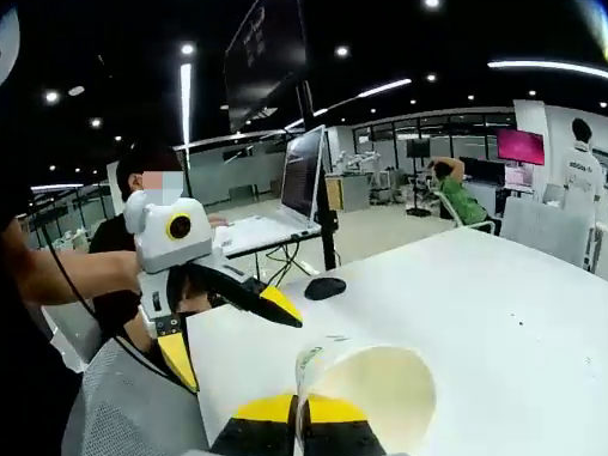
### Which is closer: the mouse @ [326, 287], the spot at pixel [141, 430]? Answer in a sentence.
The nearer to the camera, of the mouse @ [326, 287] and the spot at pixel [141, 430], is the spot at pixel [141, 430].

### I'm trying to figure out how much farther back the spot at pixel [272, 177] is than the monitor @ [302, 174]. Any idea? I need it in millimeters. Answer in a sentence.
Compared with the monitor @ [302, 174], the spot at pixel [272, 177] is farther from the lens by 5255 mm.

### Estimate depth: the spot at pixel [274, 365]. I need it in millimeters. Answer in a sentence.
The distance from the camera to the spot at pixel [274, 365] is 374 mm.

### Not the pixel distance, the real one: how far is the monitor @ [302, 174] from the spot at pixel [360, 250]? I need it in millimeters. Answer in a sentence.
In the real scene, the monitor @ [302, 174] and the spot at pixel [360, 250] are separated by 2263 mm, point to point.

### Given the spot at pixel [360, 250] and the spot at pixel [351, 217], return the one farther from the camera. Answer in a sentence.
Looking at the spot at pixel [360, 250] and the spot at pixel [351, 217], the one further back is the spot at pixel [351, 217].

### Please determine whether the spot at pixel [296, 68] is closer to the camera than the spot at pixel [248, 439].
No

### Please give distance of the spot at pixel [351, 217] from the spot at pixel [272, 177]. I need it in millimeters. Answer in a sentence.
The actual distance between the spot at pixel [351, 217] and the spot at pixel [272, 177] is close to 2407 mm.

